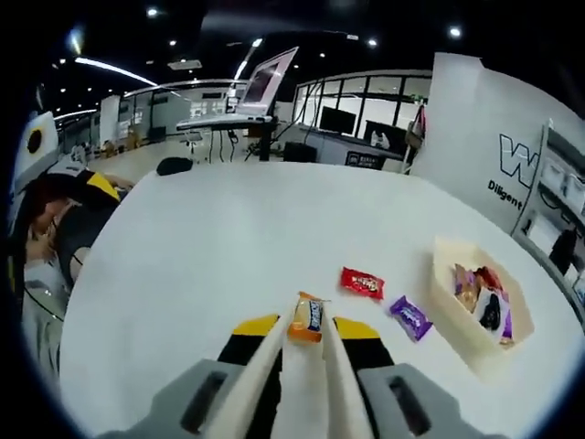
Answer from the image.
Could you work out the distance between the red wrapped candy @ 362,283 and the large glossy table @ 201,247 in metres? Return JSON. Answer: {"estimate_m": 0.17}
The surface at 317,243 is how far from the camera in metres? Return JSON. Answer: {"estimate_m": 0.23}
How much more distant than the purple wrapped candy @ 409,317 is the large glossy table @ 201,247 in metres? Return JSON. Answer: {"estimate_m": 0.05}
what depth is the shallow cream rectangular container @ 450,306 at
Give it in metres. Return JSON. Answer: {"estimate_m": 0.14}
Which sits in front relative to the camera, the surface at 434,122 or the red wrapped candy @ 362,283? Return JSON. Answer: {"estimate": "red wrapped candy @ 362,283"}
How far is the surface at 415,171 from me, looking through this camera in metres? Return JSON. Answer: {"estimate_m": 2.10}
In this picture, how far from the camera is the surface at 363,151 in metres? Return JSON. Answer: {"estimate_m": 1.89}
